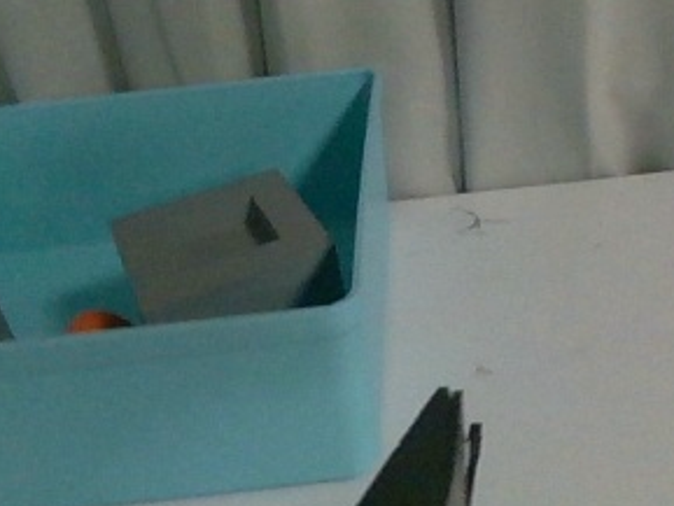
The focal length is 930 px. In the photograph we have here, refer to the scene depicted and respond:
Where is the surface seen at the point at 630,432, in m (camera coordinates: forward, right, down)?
(0.419, 0.135, 0.083)

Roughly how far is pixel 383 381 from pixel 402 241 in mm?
127

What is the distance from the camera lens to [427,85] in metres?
0.577

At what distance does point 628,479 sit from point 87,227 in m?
0.380

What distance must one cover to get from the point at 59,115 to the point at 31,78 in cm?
2.7

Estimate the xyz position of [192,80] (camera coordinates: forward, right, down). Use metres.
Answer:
(0.576, -0.086, -0.105)

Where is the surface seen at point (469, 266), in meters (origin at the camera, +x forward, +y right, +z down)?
(0.546, 0.079, 0.008)

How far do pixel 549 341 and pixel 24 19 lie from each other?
0.349 metres

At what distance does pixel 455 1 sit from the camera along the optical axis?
1.775 feet

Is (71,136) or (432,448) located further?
(71,136)

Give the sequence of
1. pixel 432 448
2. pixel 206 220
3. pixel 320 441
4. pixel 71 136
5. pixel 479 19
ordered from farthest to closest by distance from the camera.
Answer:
1. pixel 71 136
2. pixel 479 19
3. pixel 206 220
4. pixel 320 441
5. pixel 432 448

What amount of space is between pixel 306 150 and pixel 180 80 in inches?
3.38

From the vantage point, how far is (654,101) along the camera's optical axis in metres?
0.580

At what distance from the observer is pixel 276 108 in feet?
1.858

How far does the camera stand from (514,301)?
0.512 metres

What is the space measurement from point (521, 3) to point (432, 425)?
476 millimetres

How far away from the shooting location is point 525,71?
556mm

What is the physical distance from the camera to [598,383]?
45.0cm

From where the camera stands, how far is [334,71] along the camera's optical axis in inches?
22.20

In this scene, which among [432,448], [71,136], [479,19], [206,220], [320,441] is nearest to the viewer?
[432,448]

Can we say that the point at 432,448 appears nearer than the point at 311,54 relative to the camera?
Yes

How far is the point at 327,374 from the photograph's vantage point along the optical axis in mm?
382

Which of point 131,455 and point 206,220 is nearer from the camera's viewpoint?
point 131,455
